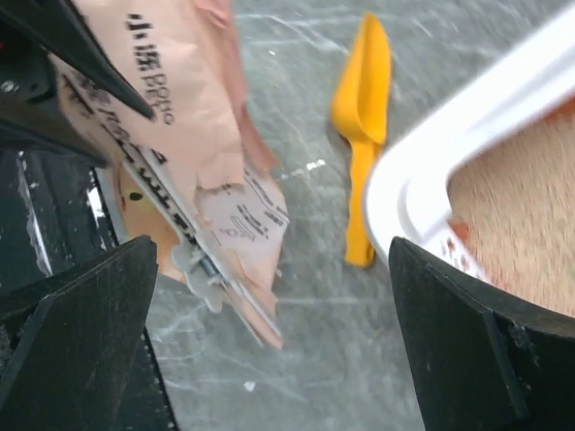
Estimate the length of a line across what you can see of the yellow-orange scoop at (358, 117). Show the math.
Actual size ≈ 22.5 cm
Opposite edges: (349, 263), (366, 14)
Size in pixels = √((366 - 349)² + (263 - 14)²) = 250 px
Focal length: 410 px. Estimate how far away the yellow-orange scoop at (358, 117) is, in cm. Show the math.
Distance = focal length · actual size / size in pixels = 410 · 22.5 / 250 = 36.9 cm
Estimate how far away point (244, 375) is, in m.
0.373
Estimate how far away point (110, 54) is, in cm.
22.6
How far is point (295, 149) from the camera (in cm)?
40.2
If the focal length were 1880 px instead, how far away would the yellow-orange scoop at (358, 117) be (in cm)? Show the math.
Distance = focal length · actual size / size in pixels = 1880 · 22.5 / 250 = 169.2 cm
